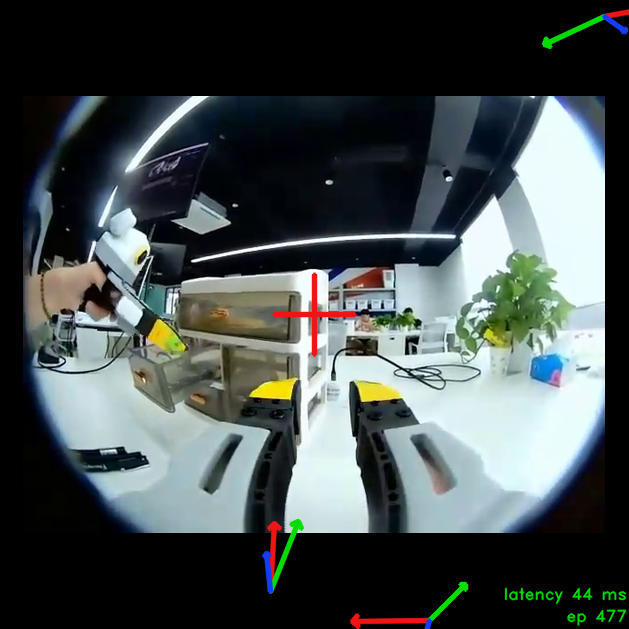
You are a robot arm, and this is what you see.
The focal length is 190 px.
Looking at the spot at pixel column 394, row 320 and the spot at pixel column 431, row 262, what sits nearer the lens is the spot at pixel column 394, row 320.
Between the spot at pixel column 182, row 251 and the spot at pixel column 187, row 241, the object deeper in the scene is the spot at pixel column 187, row 241.
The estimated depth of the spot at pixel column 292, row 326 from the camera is 0.2m.
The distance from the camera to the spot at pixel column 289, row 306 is 0.2m.
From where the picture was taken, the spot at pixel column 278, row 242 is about 4.2m away.
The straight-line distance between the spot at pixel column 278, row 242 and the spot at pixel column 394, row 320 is 3.0m.
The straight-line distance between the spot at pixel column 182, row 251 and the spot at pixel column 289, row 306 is 2.1m.
